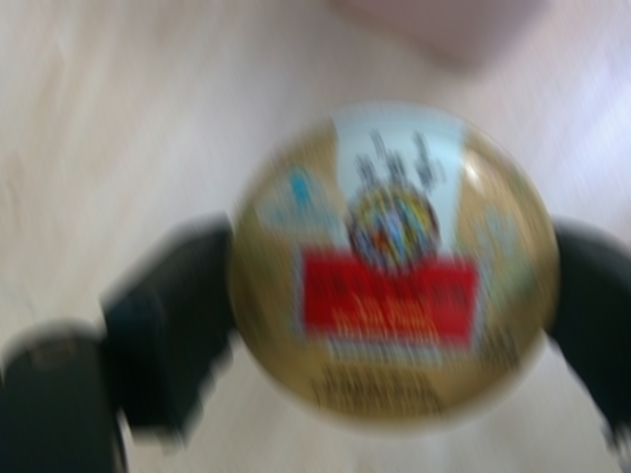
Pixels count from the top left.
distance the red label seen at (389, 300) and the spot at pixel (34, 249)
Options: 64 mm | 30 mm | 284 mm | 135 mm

284 mm

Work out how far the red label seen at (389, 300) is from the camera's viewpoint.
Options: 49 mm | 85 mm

85 mm

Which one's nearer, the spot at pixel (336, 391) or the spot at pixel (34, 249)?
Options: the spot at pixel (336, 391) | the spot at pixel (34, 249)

the spot at pixel (336, 391)

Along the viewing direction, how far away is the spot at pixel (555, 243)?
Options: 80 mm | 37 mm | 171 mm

80 mm

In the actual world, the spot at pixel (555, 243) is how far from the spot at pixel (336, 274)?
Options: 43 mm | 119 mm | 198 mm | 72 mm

43 mm

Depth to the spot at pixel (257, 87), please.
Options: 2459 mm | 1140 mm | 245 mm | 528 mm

245 mm

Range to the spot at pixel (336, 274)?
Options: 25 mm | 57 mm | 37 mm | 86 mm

86 mm

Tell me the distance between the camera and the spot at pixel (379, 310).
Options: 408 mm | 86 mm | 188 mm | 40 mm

86 mm

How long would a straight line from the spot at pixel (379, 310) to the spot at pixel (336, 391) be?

21 mm

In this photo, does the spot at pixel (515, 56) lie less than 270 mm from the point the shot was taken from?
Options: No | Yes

Yes

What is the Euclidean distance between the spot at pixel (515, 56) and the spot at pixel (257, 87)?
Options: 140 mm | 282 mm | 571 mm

140 mm

